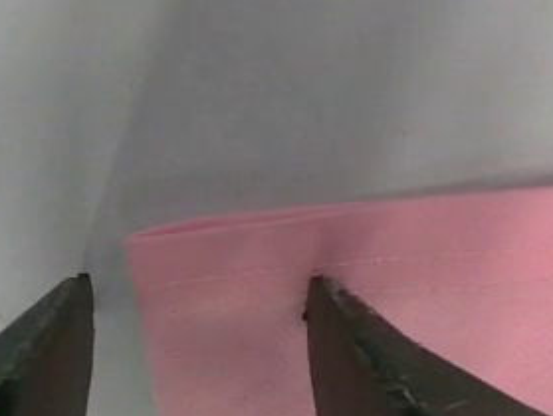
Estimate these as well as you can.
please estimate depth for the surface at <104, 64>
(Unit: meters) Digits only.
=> 0.146
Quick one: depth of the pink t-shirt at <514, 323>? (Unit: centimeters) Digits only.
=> 16.0
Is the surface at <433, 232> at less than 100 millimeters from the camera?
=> no
